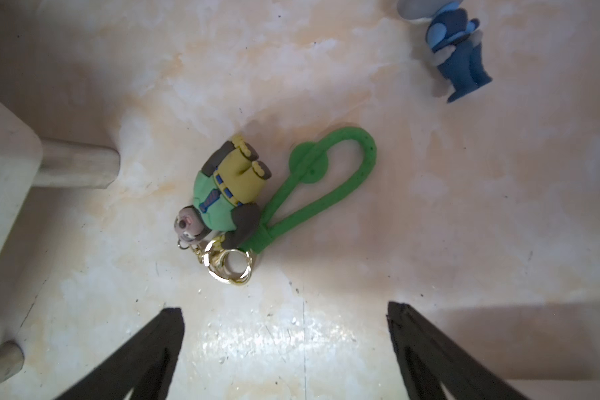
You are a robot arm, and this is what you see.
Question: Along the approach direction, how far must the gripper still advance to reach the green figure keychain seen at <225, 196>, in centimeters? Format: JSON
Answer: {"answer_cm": 4.3}

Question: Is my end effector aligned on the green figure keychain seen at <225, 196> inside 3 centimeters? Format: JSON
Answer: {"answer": false}

